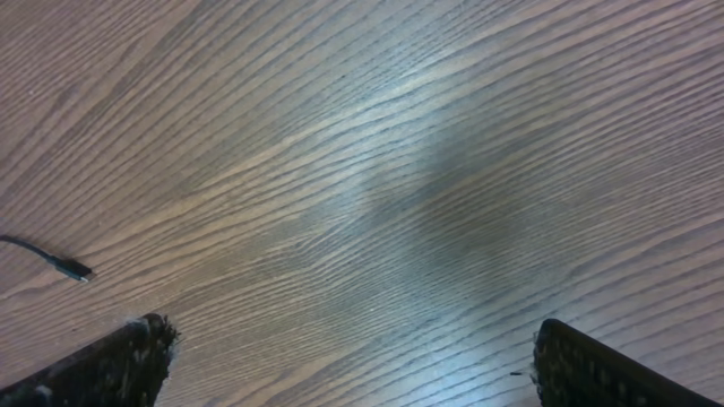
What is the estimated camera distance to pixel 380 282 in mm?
271

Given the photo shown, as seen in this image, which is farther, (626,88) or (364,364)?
(364,364)

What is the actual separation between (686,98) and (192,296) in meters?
0.371

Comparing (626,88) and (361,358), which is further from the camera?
(361,358)

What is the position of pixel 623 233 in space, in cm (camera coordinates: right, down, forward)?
(17.1, 2.1, 23.5)

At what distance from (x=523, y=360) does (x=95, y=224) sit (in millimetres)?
357

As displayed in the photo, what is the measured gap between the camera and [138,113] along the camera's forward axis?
0.285 metres

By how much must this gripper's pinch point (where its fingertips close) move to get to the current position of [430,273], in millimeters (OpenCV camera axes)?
(51, 16, 168)

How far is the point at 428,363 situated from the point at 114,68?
33.0 cm

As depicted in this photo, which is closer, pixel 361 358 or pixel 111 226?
pixel 361 358

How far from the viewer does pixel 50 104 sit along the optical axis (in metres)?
0.299

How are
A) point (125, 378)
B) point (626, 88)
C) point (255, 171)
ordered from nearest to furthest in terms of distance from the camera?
point (125, 378)
point (626, 88)
point (255, 171)

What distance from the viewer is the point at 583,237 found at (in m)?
0.240

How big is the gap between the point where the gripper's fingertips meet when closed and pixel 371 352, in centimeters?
20.3

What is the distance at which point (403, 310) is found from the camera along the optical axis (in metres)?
0.271

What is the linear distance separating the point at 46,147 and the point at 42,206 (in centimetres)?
5.2

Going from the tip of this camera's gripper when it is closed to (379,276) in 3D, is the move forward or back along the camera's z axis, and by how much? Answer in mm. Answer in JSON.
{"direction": "forward", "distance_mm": 175}

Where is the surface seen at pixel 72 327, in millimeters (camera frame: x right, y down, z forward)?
(-260, 115, 331)

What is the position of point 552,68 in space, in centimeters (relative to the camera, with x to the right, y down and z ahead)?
(12.1, -8.3, 22.8)

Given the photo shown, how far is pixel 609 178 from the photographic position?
232 mm

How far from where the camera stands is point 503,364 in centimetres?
26.4

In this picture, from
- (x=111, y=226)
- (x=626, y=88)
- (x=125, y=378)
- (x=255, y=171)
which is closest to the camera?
(x=125, y=378)

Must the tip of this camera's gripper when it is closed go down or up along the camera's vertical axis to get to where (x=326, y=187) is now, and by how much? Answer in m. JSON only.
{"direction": "up", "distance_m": 0.045}

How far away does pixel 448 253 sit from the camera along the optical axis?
0.846 feet

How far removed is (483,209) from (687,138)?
0.126 m

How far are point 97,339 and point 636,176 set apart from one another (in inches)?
17.51

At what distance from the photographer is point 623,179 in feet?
0.755
